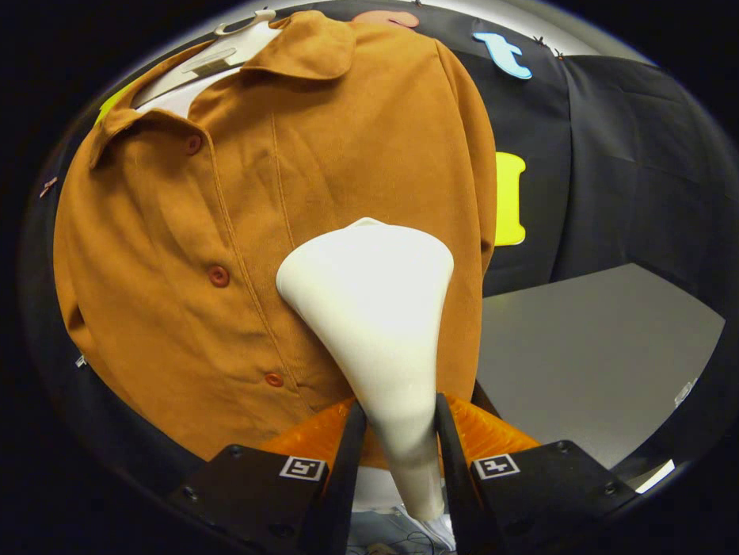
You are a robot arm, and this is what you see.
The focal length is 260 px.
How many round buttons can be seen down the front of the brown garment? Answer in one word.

Three

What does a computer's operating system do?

It manages the computer's hardware and lets other programs run.

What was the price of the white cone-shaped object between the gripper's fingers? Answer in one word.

Unknown

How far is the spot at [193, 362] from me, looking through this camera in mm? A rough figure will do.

160 mm

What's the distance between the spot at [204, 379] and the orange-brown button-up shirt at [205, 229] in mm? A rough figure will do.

136 mm

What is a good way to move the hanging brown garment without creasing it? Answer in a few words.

Lift it by its hanger

